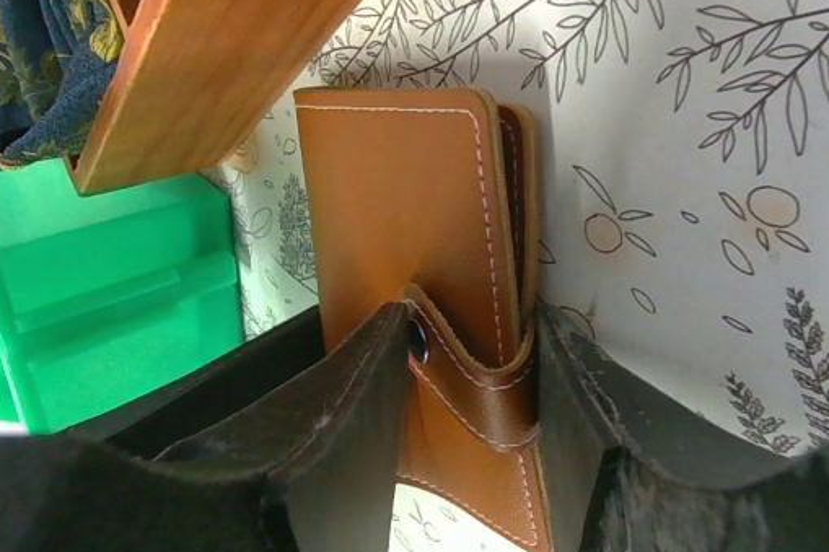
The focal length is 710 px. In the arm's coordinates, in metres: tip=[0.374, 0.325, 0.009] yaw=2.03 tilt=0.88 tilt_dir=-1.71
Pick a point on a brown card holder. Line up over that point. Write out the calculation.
Brown card holder: pixel (419, 158)
Spot straight below the gripper: (471, 319)
Offset right in the image: about -0.010 m
Offset up in the image: about 0.034 m
Image right, in the arm's axes = (cos(yaw), sin(yaw)) = (cos(2.03), sin(2.03)) = (-0.443, 0.896)
Image up, in the arm's axes = (-sin(yaw), cos(yaw)) = (-0.896, -0.443)
Move = offset right * image right + offset up * image up = -0.010 * (-0.443, 0.896) + 0.034 * (-0.896, -0.443) = (-0.026, -0.024) m
New position = tip + move = (0.374, 0.325) + (-0.026, -0.024) = (0.348, 0.301) m
Distance to move = sqrt((-0.026)^2 + (-0.024)^2) = 0.035 m
Lined up to begin with (within 0.02 m)? 0.035 >= 0.02, so no
